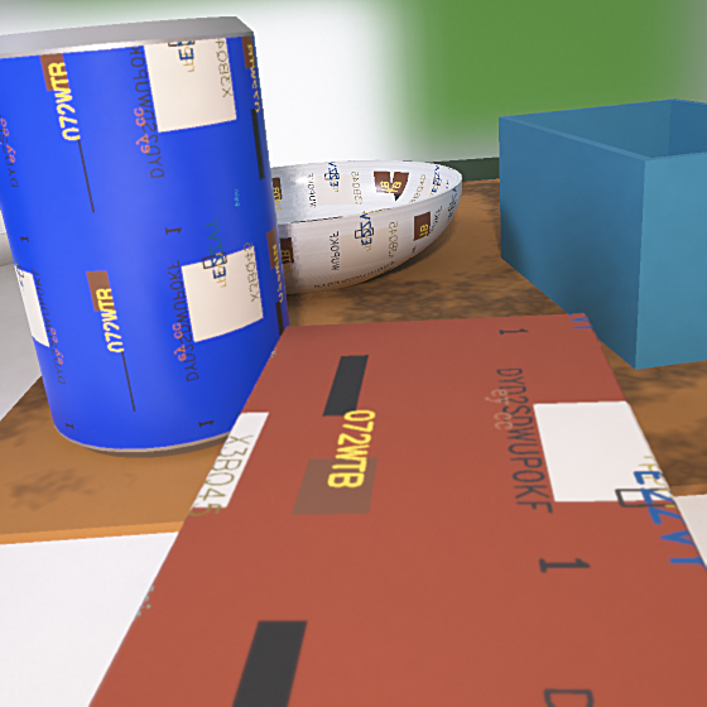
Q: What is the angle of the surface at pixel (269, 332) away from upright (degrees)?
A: 0
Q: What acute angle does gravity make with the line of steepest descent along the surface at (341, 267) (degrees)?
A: 45
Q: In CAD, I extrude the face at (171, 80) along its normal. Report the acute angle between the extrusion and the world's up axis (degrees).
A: 90
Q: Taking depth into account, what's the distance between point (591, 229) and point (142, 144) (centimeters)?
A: 15.1
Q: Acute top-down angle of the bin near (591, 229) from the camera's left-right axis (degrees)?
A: 82
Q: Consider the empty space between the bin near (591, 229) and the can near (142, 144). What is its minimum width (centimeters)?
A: 10.3
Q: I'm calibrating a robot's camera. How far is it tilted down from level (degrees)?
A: 22
